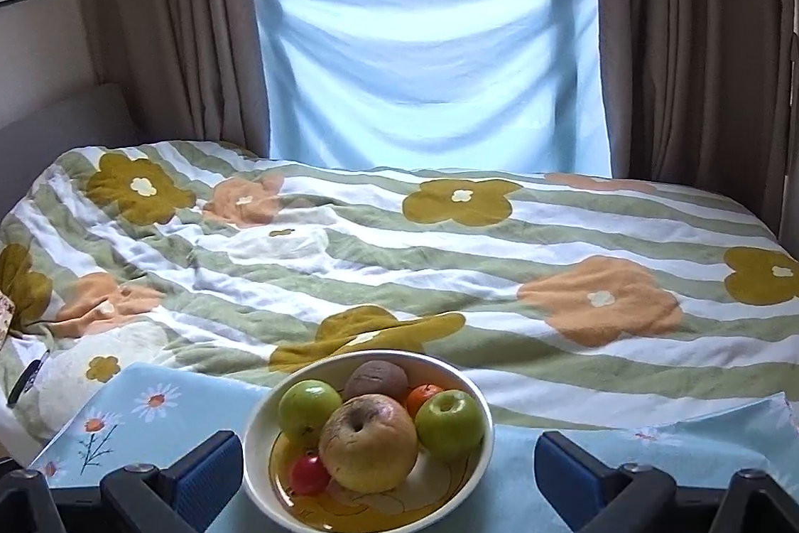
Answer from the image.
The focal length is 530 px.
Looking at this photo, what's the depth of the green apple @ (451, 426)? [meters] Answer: ~0.372 m
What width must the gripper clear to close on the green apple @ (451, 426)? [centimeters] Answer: ~4.9 cm
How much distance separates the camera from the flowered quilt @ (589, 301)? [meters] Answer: ~0.854 m
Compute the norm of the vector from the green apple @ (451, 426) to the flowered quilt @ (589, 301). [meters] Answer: ~0.577 m
